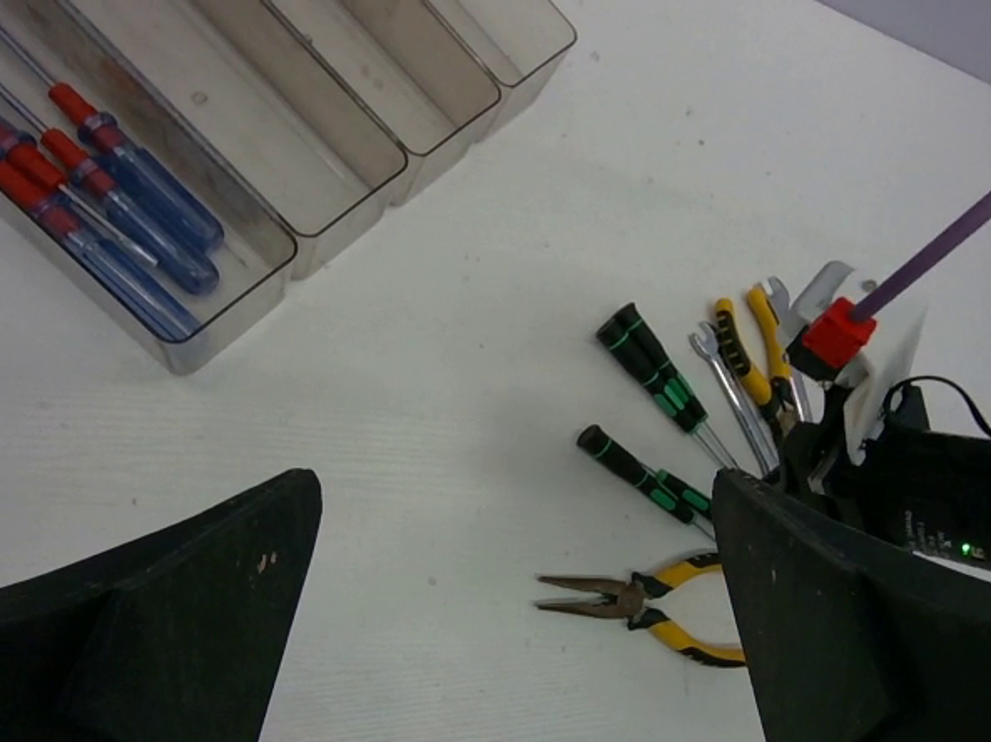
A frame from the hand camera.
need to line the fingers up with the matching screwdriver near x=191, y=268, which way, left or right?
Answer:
left
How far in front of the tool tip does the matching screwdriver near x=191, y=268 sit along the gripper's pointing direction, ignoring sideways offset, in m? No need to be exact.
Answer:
0.18
